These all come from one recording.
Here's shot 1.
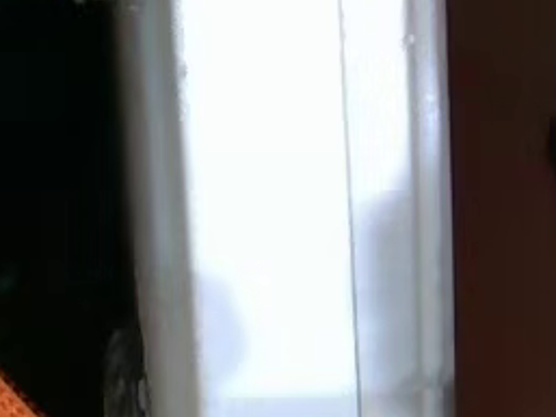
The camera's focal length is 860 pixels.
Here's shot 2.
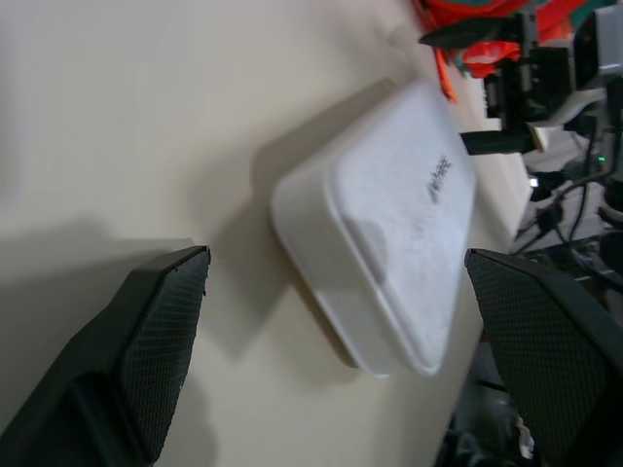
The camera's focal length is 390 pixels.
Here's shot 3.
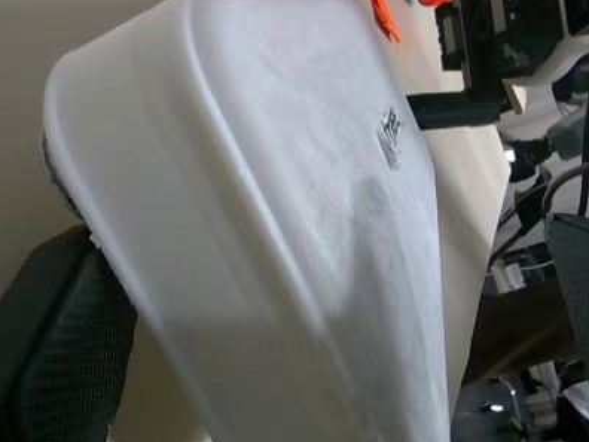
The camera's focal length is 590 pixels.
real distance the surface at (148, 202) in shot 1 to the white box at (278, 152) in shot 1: 1.3 cm
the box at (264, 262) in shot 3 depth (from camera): 7.2 cm
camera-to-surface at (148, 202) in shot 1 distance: 7.9 cm
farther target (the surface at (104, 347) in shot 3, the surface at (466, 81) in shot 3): the surface at (466, 81) in shot 3
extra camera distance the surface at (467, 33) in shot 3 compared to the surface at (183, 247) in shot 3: 20.9 cm
